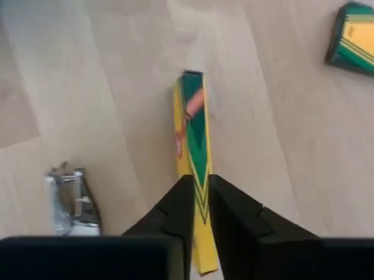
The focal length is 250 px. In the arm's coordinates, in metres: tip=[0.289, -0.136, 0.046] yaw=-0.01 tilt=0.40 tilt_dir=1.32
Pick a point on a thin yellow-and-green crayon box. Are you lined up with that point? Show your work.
Thin yellow-and-green crayon box: at (192, 140)
Spot straight below the gripper: (184, 172)
Offset right in the image: about -0.002 m
Offset up in the image: about 0.019 m
Image right, in the arm's axes = (cos(yaw), sin(yaw)) = (cos(-0.01), sin(-0.01)) = (1.000, -0.010)
Image up, in the arm's axes = (-sin(yaw), cos(yaw)) = (0.010, 1.000)
Move = offset right * image right + offset up * image up = -0.002 * (1.000, -0.010) + 0.019 * (0.010, 1.000) = (-0.002, 0.019) m
Target = tip + move = (0.289, -0.136) + (-0.002, 0.019) = (0.287, -0.117) m
Length of the move = sqrt((-0.002)^2 + 0.019^2) = 0.019 m
Lined up (within 0.02 m)? 0.019 < 0.02, so yes
